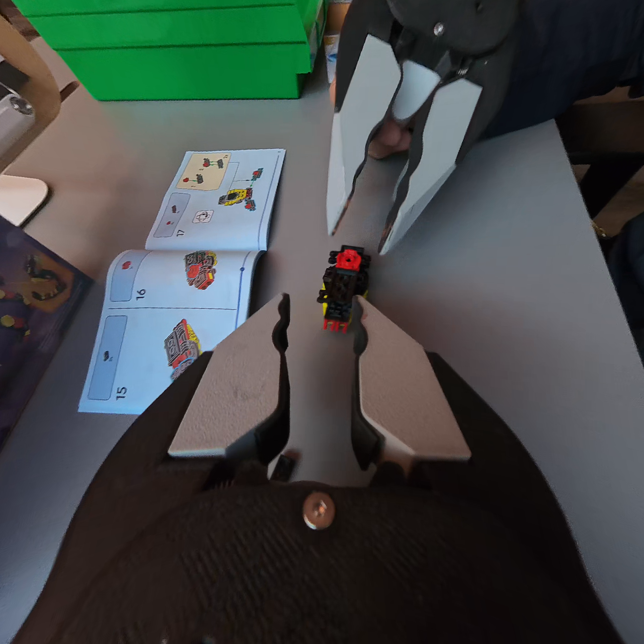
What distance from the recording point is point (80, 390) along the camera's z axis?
17.5 centimetres

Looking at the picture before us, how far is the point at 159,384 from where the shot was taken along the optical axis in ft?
0.544

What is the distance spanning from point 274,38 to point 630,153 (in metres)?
0.407

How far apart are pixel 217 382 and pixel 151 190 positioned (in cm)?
26.6

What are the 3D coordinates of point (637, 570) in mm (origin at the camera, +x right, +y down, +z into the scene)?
(141, 111, 121)

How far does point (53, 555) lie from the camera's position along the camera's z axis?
13.7 centimetres

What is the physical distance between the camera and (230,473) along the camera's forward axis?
65 mm

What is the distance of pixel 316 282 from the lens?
0.202 m

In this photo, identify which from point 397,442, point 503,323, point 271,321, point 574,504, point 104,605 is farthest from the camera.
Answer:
point 503,323

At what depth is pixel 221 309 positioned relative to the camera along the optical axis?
17.6cm

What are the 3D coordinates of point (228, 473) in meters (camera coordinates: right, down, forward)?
(-0.022, 0.036, 0.065)

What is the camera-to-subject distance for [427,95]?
0.557ft

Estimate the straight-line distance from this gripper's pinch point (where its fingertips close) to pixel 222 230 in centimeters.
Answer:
12.3

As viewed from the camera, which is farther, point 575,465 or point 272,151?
point 272,151

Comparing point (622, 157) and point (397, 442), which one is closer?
point (397, 442)

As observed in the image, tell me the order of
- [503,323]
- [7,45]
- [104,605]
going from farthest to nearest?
[7,45] > [503,323] > [104,605]

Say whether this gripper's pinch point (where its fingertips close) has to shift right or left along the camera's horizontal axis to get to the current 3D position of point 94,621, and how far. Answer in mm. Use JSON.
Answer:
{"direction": "left", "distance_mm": 32}

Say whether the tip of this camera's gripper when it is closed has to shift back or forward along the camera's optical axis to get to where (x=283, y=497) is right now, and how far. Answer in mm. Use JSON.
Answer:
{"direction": "back", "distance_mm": 101}

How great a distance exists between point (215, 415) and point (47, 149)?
0.422 meters

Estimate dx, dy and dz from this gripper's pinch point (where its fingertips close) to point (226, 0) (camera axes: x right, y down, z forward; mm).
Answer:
(-86, -277, 93)

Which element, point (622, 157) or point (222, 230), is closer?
point (222, 230)

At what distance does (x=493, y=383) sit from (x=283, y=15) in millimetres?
360

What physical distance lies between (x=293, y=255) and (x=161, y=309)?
0.102 metres

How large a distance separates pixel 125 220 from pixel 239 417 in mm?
260

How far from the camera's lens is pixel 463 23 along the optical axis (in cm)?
14.1

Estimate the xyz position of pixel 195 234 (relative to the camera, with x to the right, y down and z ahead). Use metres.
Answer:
(-0.105, -0.073, 0.223)

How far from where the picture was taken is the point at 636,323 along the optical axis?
212mm
